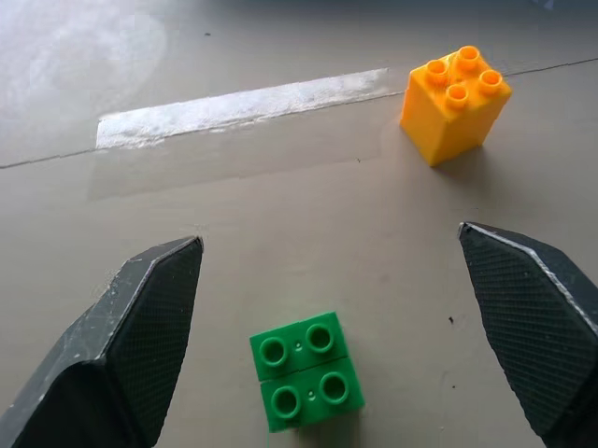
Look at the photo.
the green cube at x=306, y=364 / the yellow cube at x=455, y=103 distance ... 11.8 cm
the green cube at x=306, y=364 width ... 3.2 cm
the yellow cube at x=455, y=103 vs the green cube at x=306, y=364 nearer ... the green cube
